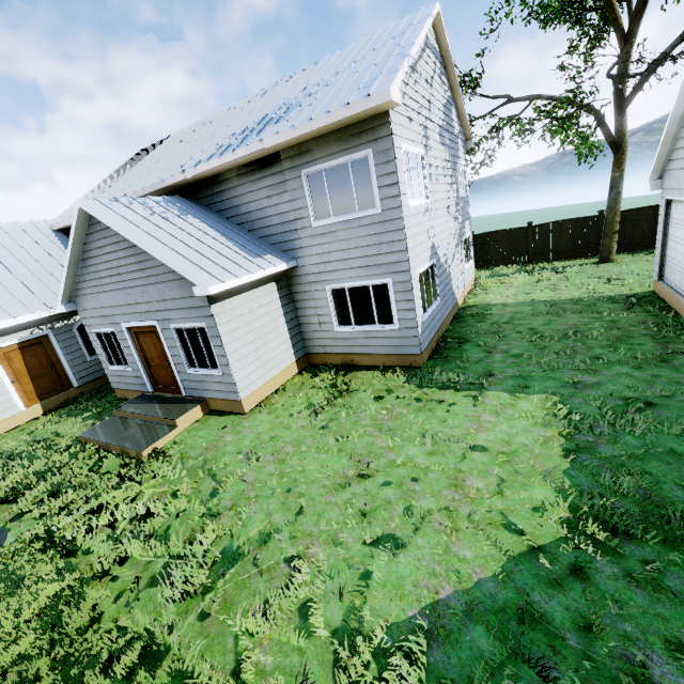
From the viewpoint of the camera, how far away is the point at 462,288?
1431cm

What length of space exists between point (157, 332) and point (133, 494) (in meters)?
4.17

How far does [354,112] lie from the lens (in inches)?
281

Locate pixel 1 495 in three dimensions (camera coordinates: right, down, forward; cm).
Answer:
(-752, 339, 755)

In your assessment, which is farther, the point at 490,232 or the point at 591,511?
the point at 490,232

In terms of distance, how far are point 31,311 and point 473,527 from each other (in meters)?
14.0

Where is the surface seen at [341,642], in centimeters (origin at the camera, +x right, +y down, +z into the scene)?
(-1, 325, 369)

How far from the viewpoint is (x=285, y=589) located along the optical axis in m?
4.22

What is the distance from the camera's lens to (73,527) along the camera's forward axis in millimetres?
6117

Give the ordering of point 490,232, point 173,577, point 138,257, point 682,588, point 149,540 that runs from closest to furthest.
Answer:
1. point 682,588
2. point 173,577
3. point 149,540
4. point 138,257
5. point 490,232

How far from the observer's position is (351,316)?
9781 millimetres

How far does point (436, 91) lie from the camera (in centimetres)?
1095

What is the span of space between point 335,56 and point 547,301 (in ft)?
36.8

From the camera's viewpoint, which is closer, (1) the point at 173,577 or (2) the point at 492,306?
(1) the point at 173,577

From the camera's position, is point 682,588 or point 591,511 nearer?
point 682,588

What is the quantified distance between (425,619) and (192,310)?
735cm

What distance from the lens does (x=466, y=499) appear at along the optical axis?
4.99 m

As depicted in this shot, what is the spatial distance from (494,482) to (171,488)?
595 cm

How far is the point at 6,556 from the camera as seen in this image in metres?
5.93

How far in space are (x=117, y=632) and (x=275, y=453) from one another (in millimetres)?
3367

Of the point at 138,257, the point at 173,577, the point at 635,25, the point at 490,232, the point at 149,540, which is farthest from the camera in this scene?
the point at 490,232

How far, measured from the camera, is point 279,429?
786 centimetres

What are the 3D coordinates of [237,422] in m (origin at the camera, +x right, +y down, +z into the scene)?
(-2.60, 2.01, 8.53)
